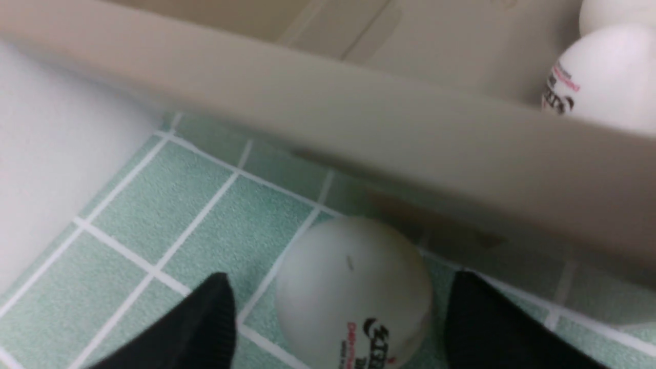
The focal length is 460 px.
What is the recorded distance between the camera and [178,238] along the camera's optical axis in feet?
0.593

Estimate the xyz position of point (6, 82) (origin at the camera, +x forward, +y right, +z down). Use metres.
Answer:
(0.156, -0.109, -0.036)

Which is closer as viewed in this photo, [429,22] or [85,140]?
[85,140]

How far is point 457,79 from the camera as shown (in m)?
0.198

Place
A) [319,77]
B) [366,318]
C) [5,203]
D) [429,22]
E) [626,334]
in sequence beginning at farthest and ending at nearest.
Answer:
[429,22], [5,203], [626,334], [366,318], [319,77]

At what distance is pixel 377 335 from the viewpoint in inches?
4.10

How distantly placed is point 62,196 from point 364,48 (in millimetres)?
149

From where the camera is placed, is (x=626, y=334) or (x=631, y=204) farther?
(x=626, y=334)

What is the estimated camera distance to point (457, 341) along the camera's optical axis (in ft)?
0.360

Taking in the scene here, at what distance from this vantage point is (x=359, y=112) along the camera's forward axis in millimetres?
69

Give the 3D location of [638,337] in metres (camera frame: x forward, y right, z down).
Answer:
(0.124, 0.083, 0.039)

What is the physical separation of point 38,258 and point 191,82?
0.474 feet

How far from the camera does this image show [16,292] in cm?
18.1

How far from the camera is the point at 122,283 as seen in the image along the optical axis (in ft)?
0.565

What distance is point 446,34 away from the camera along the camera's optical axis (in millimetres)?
217

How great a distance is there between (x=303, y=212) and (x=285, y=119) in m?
0.102

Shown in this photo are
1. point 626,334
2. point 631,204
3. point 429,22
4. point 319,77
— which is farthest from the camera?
point 429,22

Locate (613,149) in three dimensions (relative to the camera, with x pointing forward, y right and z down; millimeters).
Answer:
(55, 34, -5)

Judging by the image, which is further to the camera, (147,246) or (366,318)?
(147,246)

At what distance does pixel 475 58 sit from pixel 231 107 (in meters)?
0.155

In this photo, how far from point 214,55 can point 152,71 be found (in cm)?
1.3

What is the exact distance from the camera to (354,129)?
0.224 ft

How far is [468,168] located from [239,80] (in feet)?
0.142
